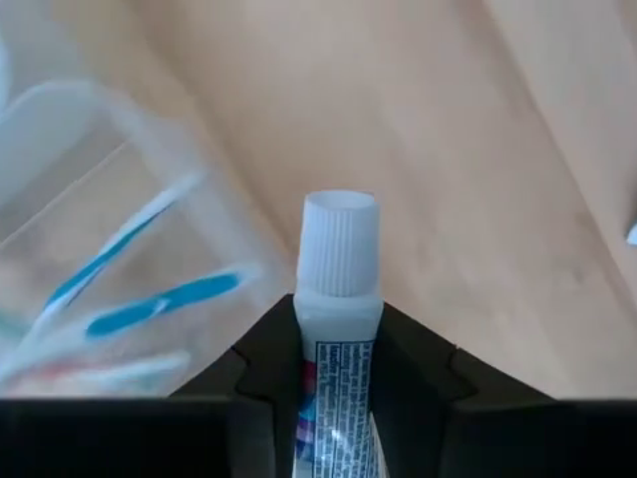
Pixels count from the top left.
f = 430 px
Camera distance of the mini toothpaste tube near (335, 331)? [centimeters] 8.3cm
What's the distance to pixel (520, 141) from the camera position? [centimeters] 20.9cm
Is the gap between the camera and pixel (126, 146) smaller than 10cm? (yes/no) no
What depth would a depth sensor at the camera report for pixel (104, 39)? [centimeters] 19.9cm
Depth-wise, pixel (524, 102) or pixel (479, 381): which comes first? pixel (479, 381)
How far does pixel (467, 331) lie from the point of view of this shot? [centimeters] 23.1cm
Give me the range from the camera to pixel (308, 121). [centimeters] 20.8cm
